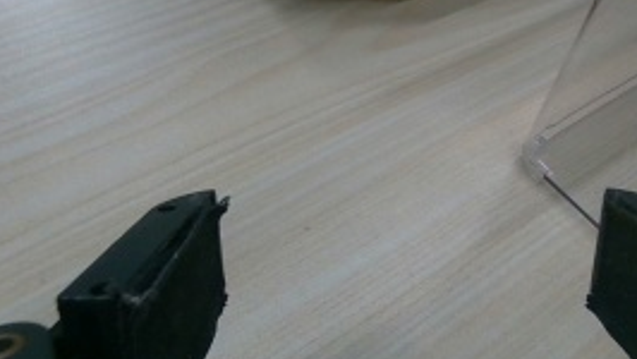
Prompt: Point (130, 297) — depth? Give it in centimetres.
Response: That's 6.6 centimetres.

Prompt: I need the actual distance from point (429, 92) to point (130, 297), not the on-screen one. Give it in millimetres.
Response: Just about 160 millimetres.

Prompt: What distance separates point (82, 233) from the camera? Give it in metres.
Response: About 0.161 metres from the camera.

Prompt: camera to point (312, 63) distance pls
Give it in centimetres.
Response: About 21.0 centimetres.

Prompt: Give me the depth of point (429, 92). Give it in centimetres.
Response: Somewhere near 20.3 centimetres.

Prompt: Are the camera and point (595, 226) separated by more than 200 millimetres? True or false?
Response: false

